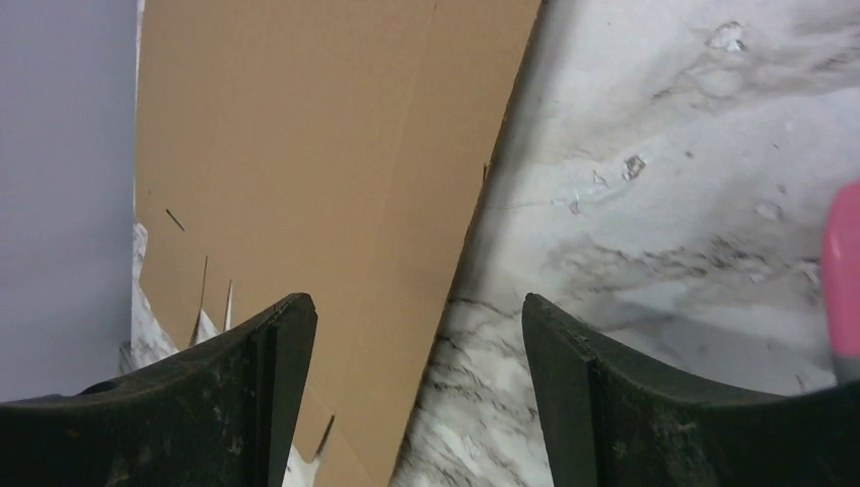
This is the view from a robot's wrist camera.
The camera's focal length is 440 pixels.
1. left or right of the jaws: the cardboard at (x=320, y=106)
From what I can see, left.
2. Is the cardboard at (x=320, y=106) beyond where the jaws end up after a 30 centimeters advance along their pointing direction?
No.
